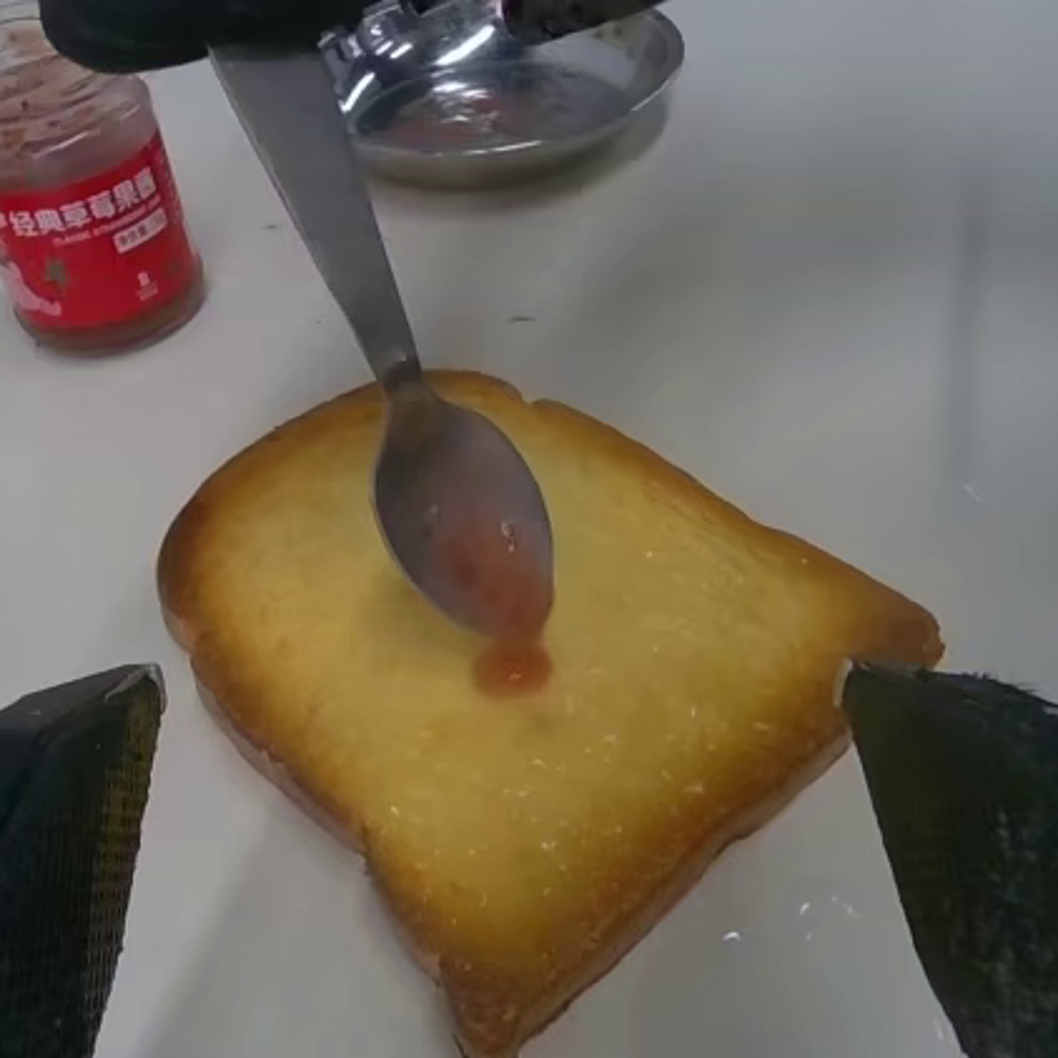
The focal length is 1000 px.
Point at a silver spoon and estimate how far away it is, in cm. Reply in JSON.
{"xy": [480, 552], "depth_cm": 16.2}
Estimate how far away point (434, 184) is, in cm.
32.7
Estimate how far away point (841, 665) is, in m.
0.170
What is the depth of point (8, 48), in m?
0.244
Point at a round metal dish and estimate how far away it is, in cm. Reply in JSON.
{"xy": [452, 101], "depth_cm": 36.5}
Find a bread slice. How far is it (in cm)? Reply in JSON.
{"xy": [530, 826], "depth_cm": 15.8}
